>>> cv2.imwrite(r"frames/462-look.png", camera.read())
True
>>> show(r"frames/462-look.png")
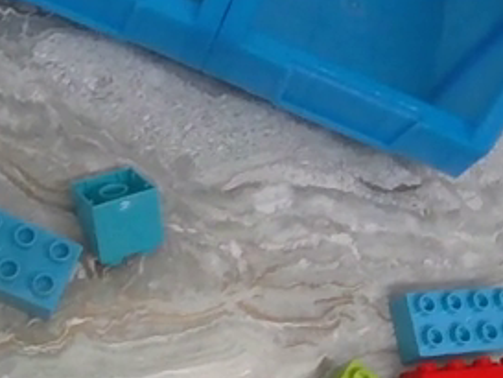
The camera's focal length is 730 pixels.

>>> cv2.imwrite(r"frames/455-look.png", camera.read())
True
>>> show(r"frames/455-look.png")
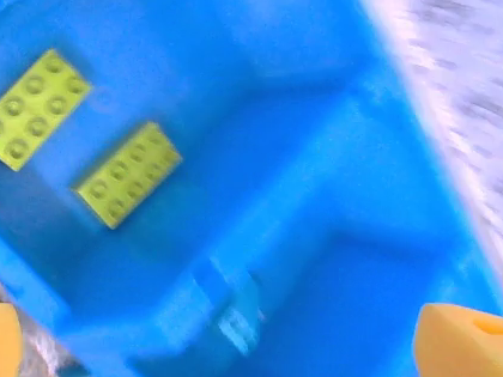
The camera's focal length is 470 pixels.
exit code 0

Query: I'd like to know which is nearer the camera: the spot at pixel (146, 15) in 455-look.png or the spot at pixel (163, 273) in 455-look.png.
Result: The spot at pixel (163, 273) in 455-look.png
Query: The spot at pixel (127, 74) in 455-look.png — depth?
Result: About 0.294 m
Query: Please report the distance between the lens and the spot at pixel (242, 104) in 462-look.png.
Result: About 0.403 m
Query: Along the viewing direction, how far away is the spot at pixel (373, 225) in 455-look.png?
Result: About 0.396 m
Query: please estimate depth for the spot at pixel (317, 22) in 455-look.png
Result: About 0.277 m
